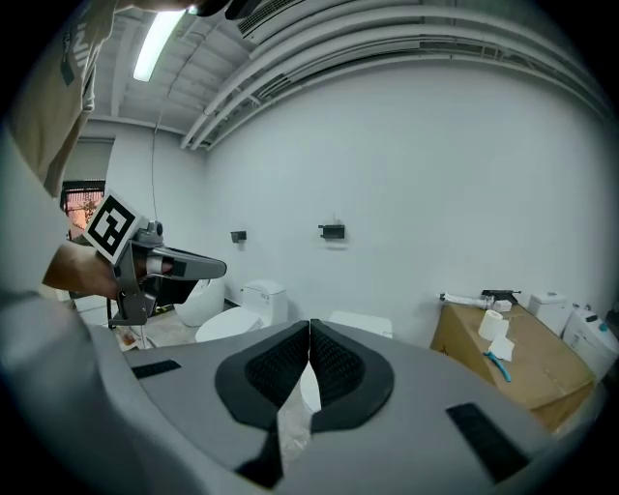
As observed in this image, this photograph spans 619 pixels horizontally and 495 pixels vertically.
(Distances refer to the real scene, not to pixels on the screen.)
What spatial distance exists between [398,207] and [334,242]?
0.506m

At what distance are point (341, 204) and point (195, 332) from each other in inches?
81.25

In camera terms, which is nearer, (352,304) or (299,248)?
(352,304)

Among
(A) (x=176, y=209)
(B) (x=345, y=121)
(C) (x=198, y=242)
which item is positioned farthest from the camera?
(C) (x=198, y=242)

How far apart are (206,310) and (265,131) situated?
213.7cm

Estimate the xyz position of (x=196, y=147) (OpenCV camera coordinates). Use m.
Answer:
(-1.749, -1.600, 1.642)

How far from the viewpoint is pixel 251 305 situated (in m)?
1.140

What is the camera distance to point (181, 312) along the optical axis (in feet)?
4.191

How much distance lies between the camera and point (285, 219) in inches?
50.03

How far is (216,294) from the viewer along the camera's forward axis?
5.115 feet

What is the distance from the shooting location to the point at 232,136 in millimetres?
1563

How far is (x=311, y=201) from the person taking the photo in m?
1.121

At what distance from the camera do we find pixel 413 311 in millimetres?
832

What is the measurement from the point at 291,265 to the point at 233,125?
6.650 ft

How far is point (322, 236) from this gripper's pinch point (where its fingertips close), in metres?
0.956

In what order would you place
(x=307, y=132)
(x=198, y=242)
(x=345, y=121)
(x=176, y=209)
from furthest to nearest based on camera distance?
(x=198, y=242) → (x=176, y=209) → (x=307, y=132) → (x=345, y=121)

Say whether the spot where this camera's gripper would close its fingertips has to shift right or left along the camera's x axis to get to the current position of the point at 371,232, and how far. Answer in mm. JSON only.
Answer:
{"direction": "right", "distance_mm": 425}

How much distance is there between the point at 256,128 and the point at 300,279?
1748 mm

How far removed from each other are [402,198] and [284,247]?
3.301 feet

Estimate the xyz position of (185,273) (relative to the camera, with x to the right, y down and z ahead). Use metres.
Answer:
(-0.156, 0.029, 0.149)

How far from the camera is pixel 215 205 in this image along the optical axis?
1891 millimetres

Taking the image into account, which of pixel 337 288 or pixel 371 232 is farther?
pixel 337 288

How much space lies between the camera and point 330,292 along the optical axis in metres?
1.135

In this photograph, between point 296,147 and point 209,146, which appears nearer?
point 296,147

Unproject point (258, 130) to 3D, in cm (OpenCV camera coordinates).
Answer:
(-57.2, -135.7, 131.7)

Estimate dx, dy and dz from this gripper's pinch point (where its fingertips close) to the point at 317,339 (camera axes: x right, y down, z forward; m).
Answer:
(0.013, 0.011, -0.013)

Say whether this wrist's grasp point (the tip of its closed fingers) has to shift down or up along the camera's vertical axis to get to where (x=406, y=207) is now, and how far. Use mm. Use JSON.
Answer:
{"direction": "up", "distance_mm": 323}
